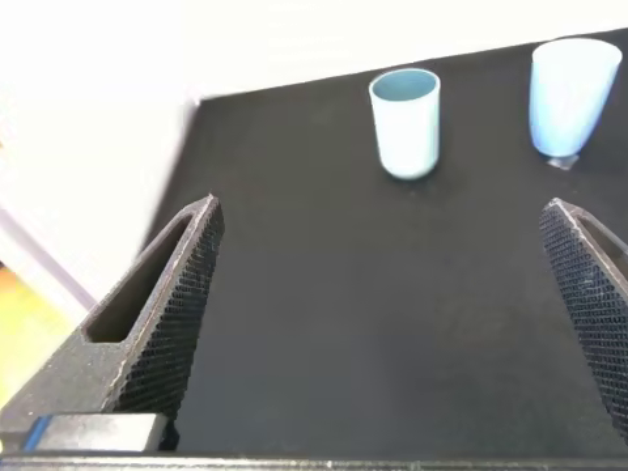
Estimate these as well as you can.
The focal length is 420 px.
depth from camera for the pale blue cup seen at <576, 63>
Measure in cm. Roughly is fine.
Close to 43cm.
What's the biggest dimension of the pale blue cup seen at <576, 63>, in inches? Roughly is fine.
Maybe 5in.
